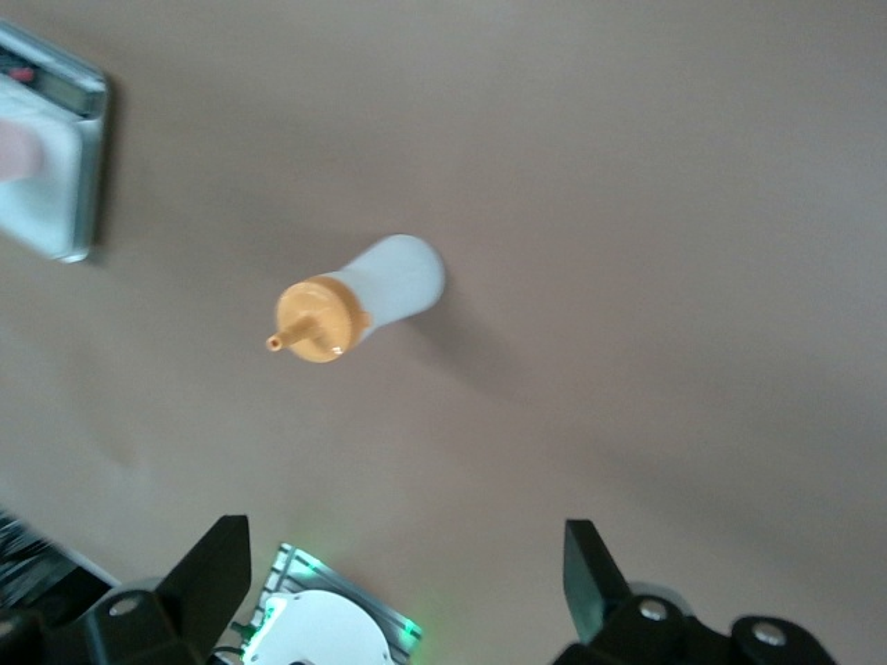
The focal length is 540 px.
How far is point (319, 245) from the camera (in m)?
0.496
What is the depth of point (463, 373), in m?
0.488
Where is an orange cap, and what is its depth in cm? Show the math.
Position in the image: (322, 319)
Edges: (278, 307), (362, 331)
Span in the image = √((362 − 278)² + (331 − 307)²) = 87 px
Actual span ≈ 5.5 cm
Depth = focal length × actual span ÷ span in the image = 540 × 5.5 ÷ 87 = 34.1 cm
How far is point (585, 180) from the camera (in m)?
0.405
